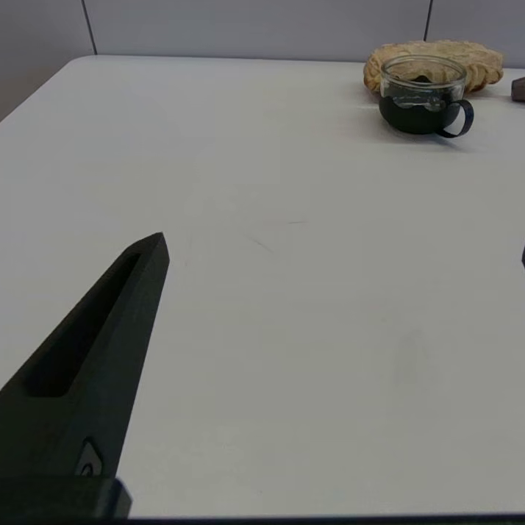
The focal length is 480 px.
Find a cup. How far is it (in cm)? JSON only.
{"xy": [422, 103], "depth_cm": 41.1}
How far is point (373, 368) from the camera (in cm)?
23.9
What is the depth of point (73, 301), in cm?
27.0
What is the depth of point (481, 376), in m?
0.237
